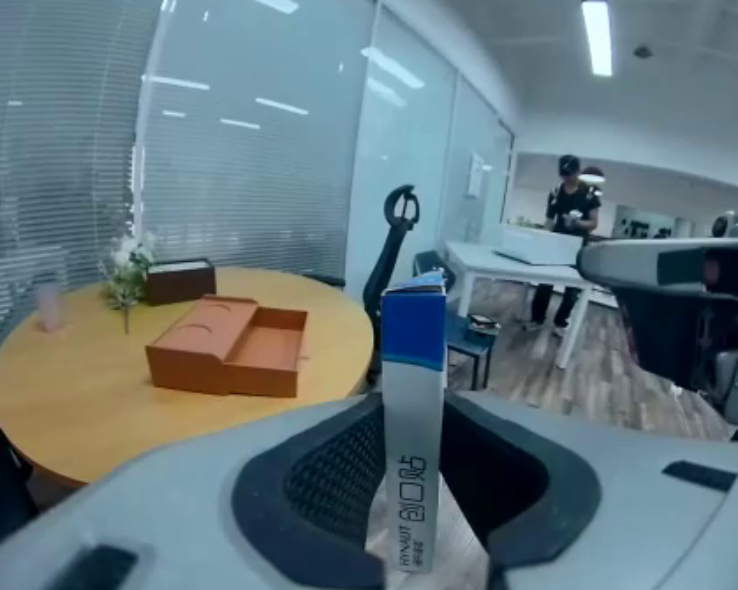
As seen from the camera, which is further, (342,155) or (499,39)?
(499,39)

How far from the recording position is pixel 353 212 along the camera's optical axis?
1.585 m

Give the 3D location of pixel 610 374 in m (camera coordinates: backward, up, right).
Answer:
(-1.638, -0.707, 1.911)

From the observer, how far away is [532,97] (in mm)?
2890

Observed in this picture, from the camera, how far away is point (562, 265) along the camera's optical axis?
1.786 meters

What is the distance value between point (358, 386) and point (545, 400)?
61.37 inches

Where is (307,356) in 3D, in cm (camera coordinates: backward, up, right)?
(-57.2, -13.3, -13.3)

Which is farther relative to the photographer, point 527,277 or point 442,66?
point 442,66

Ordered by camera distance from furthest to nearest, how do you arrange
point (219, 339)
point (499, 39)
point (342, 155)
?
point (499, 39) → point (342, 155) → point (219, 339)

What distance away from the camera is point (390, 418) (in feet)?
0.329

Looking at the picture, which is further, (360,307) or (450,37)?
(450,37)

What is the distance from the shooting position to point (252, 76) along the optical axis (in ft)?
3.007

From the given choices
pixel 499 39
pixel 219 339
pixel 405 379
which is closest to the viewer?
pixel 405 379

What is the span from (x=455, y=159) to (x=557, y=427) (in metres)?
2.625

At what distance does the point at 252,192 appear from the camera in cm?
114.9

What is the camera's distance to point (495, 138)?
8.988ft

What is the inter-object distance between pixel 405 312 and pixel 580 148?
176.36 inches

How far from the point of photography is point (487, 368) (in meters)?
1.514

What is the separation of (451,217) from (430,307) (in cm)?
262.8

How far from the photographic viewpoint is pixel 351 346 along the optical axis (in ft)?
2.072

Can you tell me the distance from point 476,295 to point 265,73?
3172mm

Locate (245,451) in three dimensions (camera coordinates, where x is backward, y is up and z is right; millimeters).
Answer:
(-70, -45, -36)

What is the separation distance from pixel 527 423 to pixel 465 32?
10.128ft
